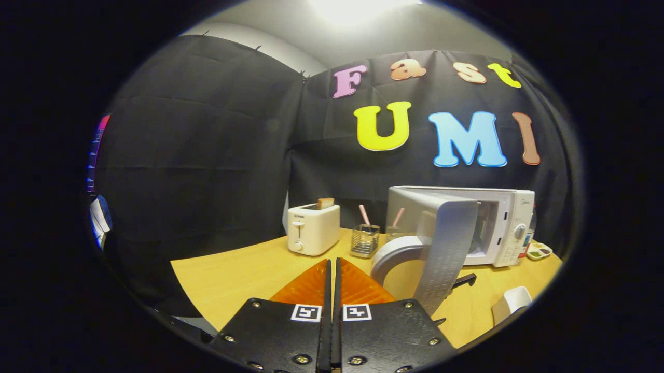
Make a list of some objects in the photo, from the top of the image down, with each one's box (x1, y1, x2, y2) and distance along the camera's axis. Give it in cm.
1. pink letter: [333, 65, 368, 98]; 93.1 cm
2. yellow letter: [353, 102, 411, 151]; 81.0 cm
3. white toaster: [287, 204, 340, 256]; 50.1 cm
4. wire mesh cup: [350, 224, 380, 258]; 51.3 cm

